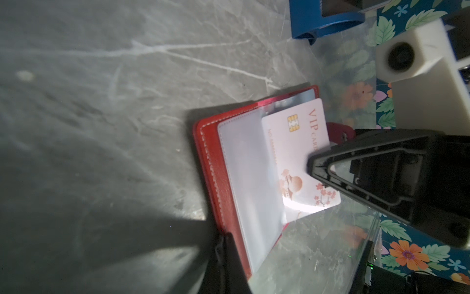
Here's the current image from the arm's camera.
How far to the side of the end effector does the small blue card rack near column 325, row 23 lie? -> Right 8.2cm
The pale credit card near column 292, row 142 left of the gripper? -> No
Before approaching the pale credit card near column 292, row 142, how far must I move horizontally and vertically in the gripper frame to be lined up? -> Right 4.9cm, up 3.5cm
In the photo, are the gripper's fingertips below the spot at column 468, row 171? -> Yes
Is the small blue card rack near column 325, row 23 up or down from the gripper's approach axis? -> Up
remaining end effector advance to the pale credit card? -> Around 5.1cm
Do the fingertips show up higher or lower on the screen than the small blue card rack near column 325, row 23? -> Lower
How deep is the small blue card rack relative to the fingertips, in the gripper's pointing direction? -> Around 10.5cm
